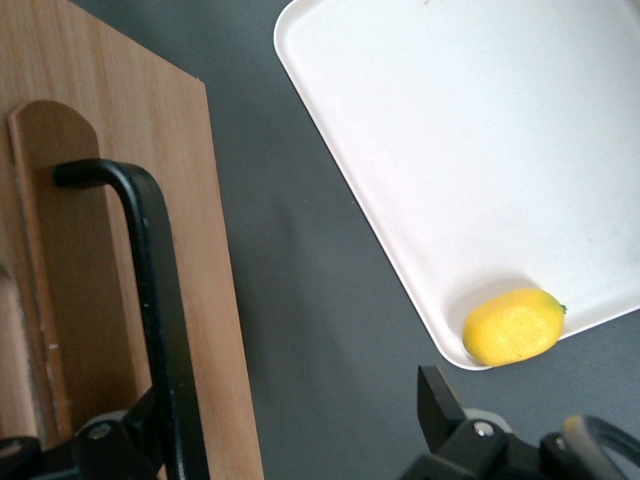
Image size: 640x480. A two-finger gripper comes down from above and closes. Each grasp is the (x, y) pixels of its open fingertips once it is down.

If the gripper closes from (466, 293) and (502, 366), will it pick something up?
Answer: Yes

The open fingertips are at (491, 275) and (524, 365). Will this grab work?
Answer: Yes

